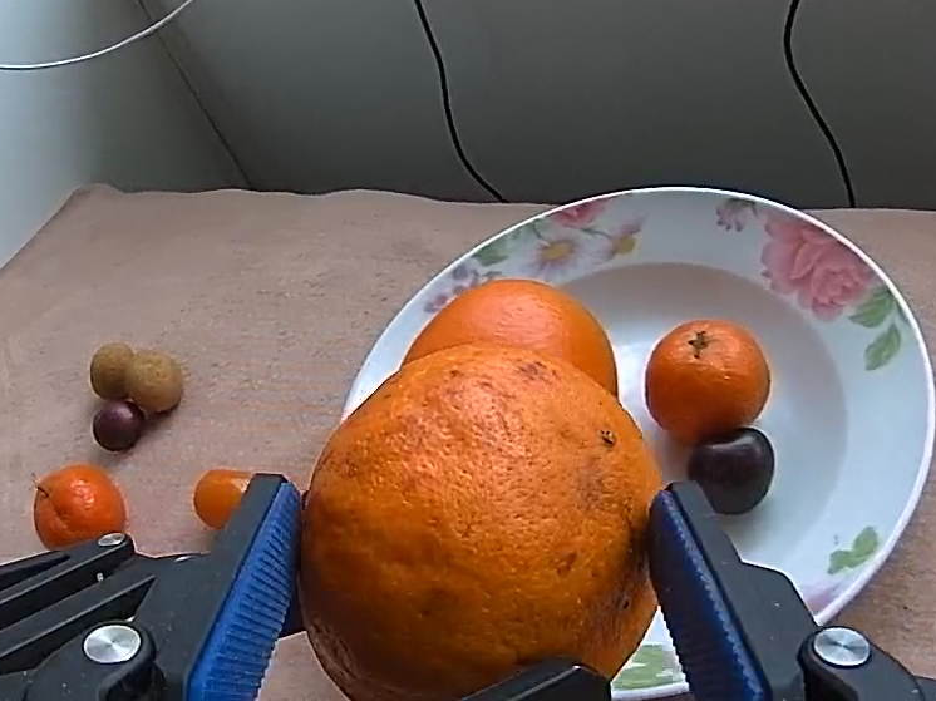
How wide do my fingers need to spread to hold the smooth orange @ (709, 370) in meters? No need to be exact. -> 0.04
what is distance of the smooth orange @ (709, 370) to the camera
I need it in meters. No need to be exact. -> 0.21
Who's farther from the camera here, the rough orange @ (478, 505) or the dark plum @ (729, 467)? -> dark plum
If I drew a straight line from the smooth orange @ (709, 370) to the dark plum @ (729, 467), how long would it be in meters? No need to be exact. -> 0.03
Give the depth of the plate relative to the camera. I need it in meters. No need to be exact. -> 0.26
